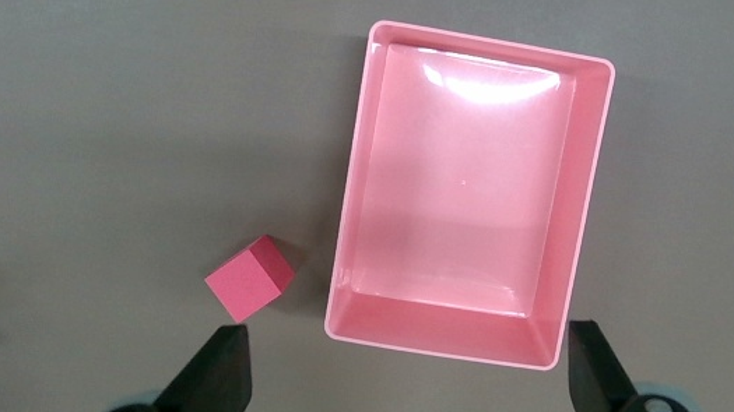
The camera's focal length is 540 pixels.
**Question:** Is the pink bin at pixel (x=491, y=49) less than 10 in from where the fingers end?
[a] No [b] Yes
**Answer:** a

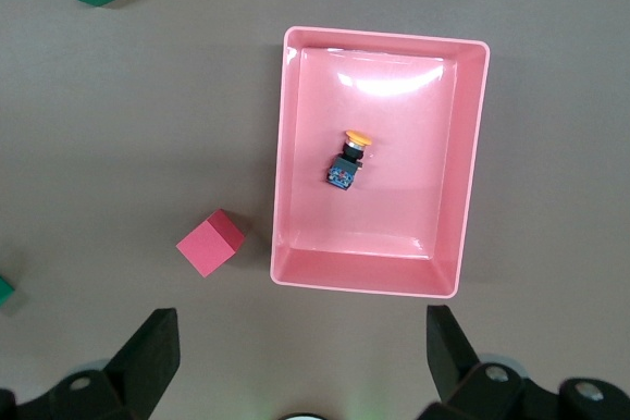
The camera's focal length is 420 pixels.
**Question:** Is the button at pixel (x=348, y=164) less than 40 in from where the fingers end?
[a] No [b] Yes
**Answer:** b

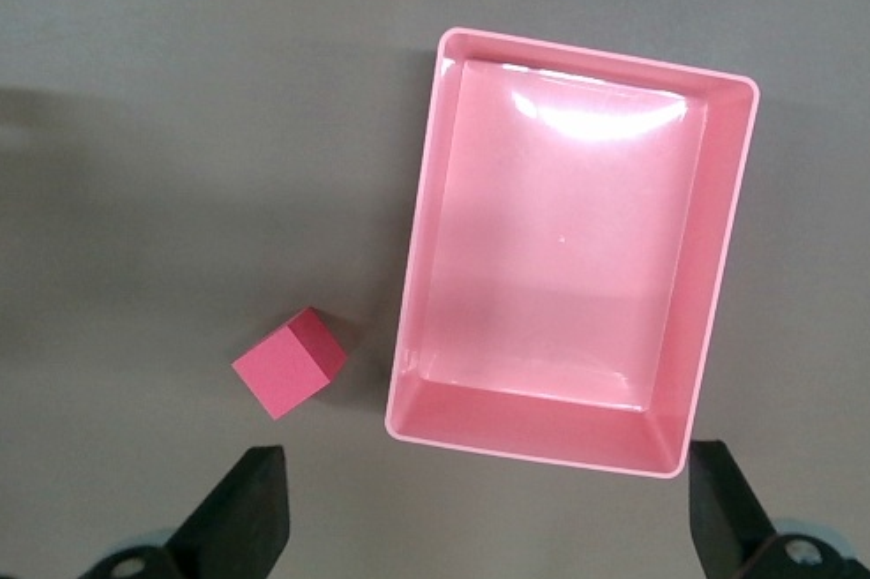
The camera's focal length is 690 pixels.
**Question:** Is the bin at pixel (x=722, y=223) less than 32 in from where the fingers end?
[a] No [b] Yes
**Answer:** b

